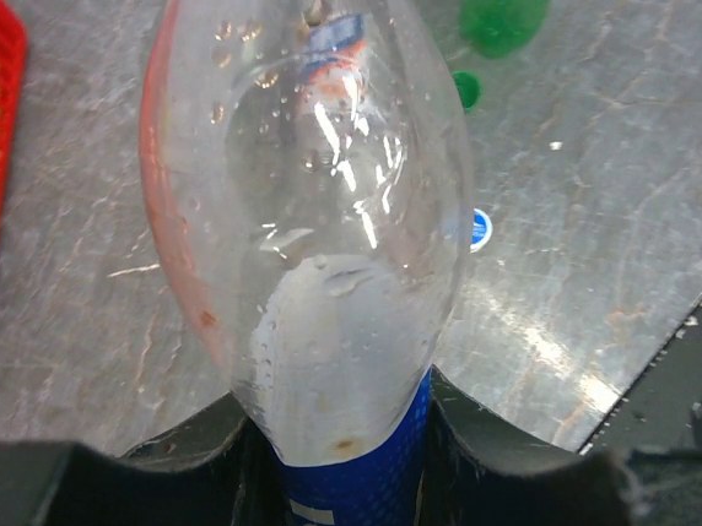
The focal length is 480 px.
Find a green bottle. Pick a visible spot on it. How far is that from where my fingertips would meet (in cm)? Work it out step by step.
Where the fingertips would meet: pixel (349, 359), depth ~ 14.9 cm
Green bottle: pixel (497, 25), depth ~ 32.5 cm
Ahead = object depth - fingertip depth = 32.5 - 14.9 = 17.6 cm
Right of the fingertips ~ 9.9 cm
Down from the fingertips ~ -20.4 cm
Straight-line distance = sqrt(ahead**2 + right**2 + down**2) = sqrt(17.6**2 + 9.9**2 + (-20.4)**2) = 28.7 cm
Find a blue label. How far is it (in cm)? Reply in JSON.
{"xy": [350, 518], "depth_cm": 8.5}
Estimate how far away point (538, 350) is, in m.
0.339
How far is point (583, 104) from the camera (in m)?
0.358
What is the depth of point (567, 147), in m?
0.354
